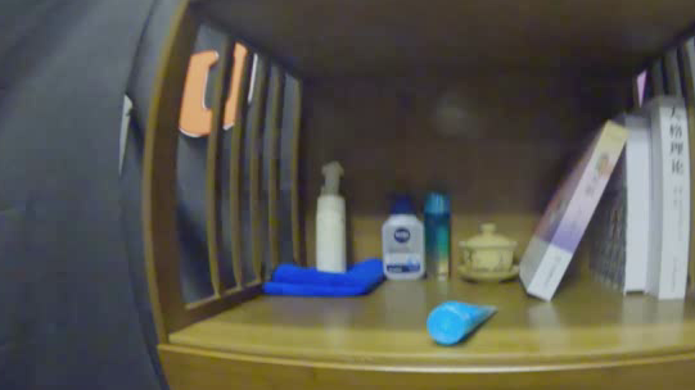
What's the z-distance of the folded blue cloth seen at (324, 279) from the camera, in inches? About 20.3 in.
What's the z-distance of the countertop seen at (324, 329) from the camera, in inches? About 14.5 in.
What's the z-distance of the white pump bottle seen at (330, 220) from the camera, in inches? About 24.4 in.
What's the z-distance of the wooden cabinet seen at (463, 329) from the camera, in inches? About 11.4 in.
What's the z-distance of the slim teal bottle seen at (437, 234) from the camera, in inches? About 23.3 in.
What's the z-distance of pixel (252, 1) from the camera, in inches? About 15.0 in.
